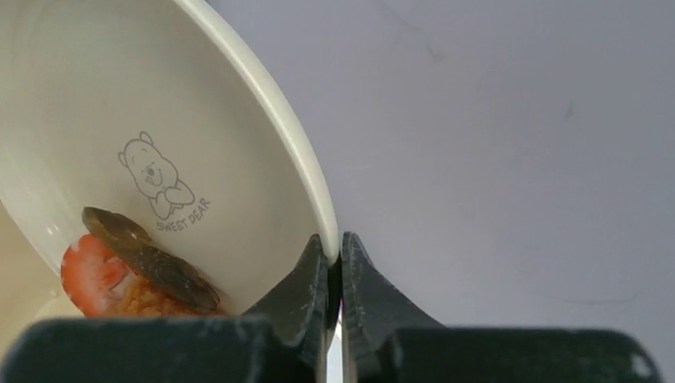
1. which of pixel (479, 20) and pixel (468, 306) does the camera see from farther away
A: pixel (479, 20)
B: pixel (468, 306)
B: pixel (468, 306)
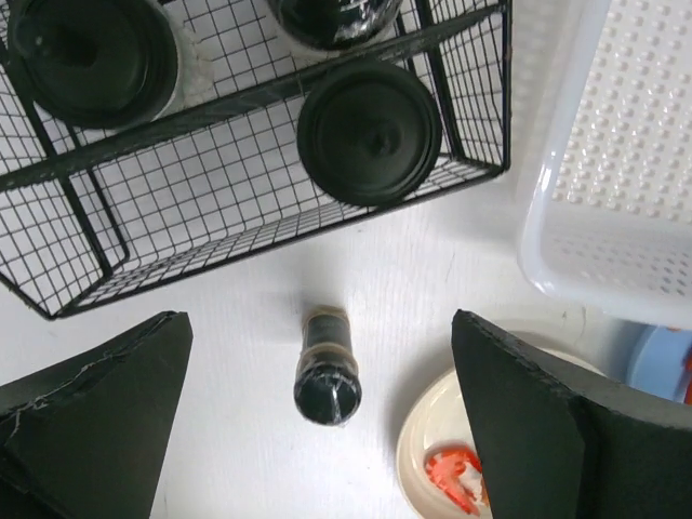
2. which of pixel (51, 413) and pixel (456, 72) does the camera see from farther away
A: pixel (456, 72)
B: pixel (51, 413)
A: pixel (456, 72)
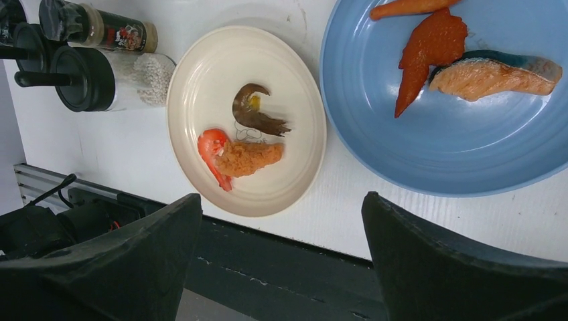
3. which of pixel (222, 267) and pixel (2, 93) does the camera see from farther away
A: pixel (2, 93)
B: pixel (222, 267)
A: pixel (2, 93)
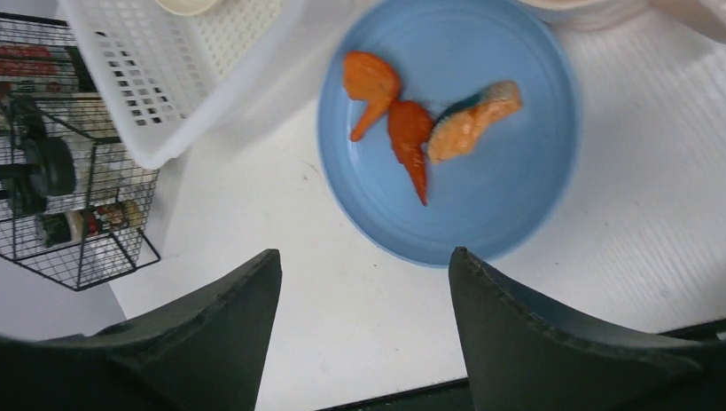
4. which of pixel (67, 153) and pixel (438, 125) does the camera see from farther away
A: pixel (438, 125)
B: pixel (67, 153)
B: pixel (67, 153)
